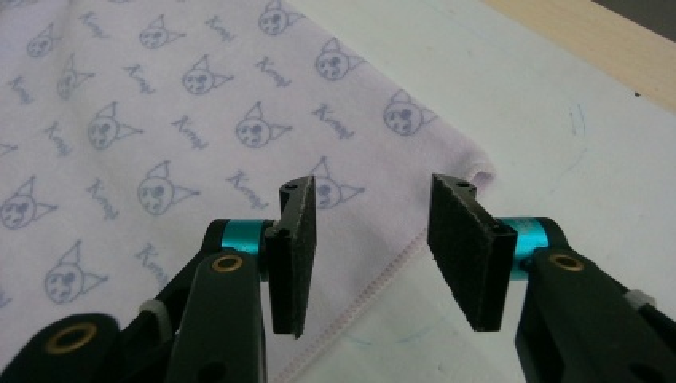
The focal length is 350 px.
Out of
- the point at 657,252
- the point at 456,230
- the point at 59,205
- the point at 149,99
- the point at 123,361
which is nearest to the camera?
the point at 123,361

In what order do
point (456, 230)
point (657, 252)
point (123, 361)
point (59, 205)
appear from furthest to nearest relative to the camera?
point (59, 205) → point (657, 252) → point (456, 230) → point (123, 361)

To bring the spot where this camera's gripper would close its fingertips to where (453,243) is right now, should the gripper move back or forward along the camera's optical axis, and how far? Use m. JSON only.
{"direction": "back", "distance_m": 0.022}

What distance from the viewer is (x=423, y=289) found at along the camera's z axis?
158mm

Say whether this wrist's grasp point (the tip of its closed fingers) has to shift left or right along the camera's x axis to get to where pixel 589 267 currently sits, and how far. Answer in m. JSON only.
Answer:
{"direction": "right", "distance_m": 0.040}

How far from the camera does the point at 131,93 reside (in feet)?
0.69

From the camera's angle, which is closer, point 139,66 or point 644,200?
point 644,200

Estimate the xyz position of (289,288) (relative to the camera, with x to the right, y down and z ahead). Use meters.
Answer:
(-0.011, 0.021, 0.076)

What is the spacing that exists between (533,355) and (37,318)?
203 millimetres

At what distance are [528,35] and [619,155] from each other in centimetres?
9.0

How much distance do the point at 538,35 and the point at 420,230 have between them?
0.15 m

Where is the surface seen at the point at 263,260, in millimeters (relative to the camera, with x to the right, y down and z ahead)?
(-17, 16, 78)

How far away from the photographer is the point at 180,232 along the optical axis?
17.3cm

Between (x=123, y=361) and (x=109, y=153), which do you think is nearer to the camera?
(x=123, y=361)

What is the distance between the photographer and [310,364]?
148 millimetres

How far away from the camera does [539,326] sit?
0.07m

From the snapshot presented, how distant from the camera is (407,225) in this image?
0.17 m

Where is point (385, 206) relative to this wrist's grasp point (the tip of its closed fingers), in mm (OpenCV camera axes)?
(15, 1, 62)

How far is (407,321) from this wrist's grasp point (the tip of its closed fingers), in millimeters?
69

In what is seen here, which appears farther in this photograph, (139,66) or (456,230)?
(139,66)

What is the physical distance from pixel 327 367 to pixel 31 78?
0.837 ft

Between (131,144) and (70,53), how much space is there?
0.10m

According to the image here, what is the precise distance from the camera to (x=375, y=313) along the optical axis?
0.15m

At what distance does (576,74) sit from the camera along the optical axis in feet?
0.66

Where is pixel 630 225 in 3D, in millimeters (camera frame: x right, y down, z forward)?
(140, 17, 165)

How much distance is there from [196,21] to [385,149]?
157 millimetres

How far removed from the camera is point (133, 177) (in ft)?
0.61
